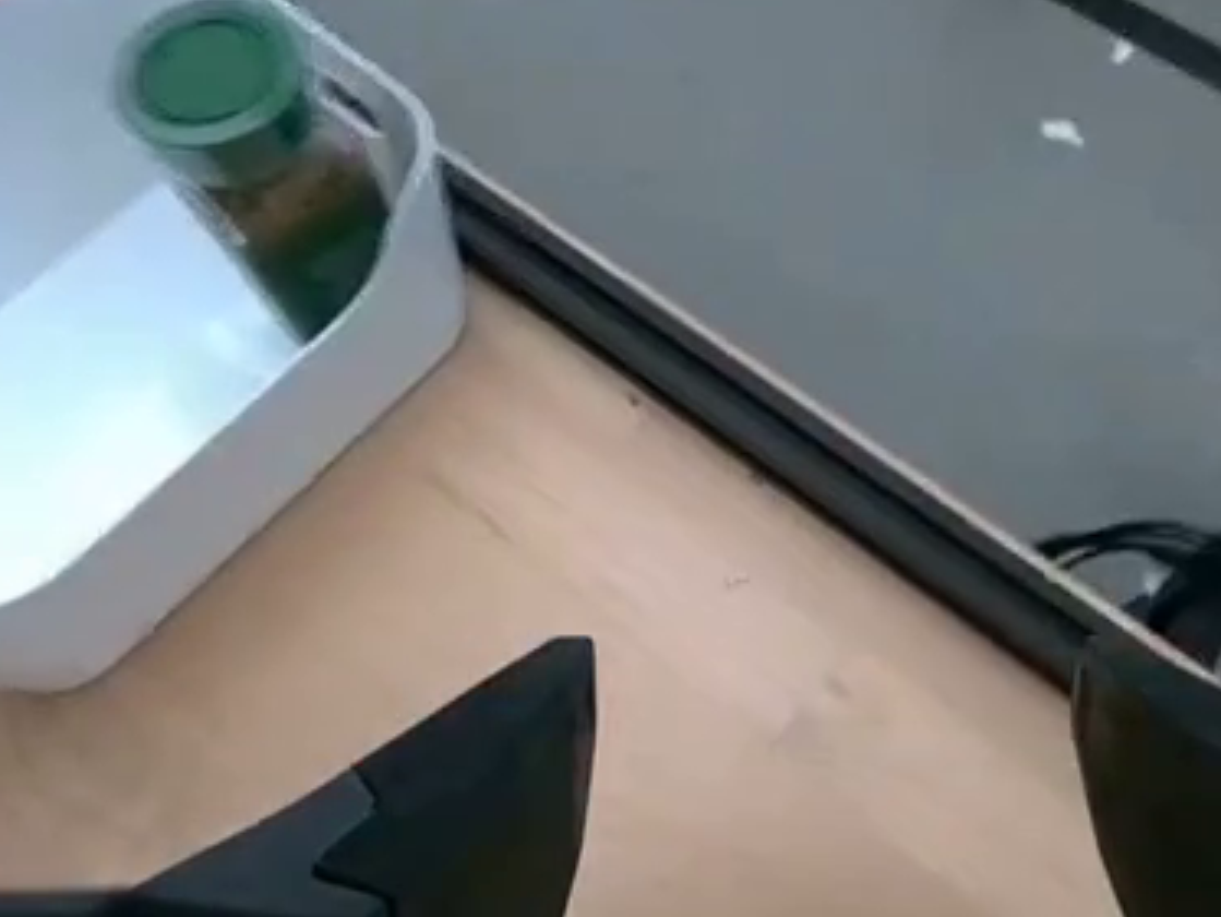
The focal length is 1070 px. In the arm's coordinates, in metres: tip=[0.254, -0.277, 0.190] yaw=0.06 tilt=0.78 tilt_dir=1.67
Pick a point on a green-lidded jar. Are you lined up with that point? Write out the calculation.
Green-lidded jar: pixel (240, 129)
Spot straight below the gripper: (800, 862)
Gap right in the picture ≈ -0.125 m
Gap up in the picture ≈ 0.147 m
Picture right, in the arm's axes = (cos(yaw), sin(yaw)) = (cos(0.06), sin(0.06)) = (0.998, 0.060)
Picture up, in the arm's axes = (-sin(yaw), cos(yaw)) = (-0.060, 0.998)
Move = gap right · picture right + gap up · picture up = -0.125 · (0.998, 0.060) + 0.147 · (-0.060, 0.998) = (-0.134, 0.139) m
New position = tip + move = (0.254, -0.277) + (-0.134, 0.139) = (0.120, -0.138) m
Length of the move = √((-0.134)² + 0.139²) = 0.193 m
Lined up (within 0.02 m)? 0.193 ≥ 0.02, so no
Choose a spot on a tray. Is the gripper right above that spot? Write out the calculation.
Tray: pixel (14, 411)
Spot straight below the gripper: (800, 862)
Gap right in the picture ≈ -0.244 m
Gap up in the picture ≈ 0.133 m
Picture right, in the arm's axes = (cos(yaw), sin(yaw)) = (cos(0.06), sin(0.06)) = (0.998, 0.060)
Picture up, in the arm's axes = (-sin(yaw), cos(yaw)) = (-0.060, 0.998)
Move = gap right · picture right + gap up · picture up = -0.244 · (0.998, 0.060) + 0.133 · (-0.060, 0.998) = (-0.251, 0.118) m
New position = tip + move = (0.254, -0.277) + (-0.251, 0.118) = (0.003, -0.159) m
Length of the move = √((-0.251)² + 0.118²) = 0.277 m
Lined up (within 0.02 m)? 0.277 ≥ 0.02, so no
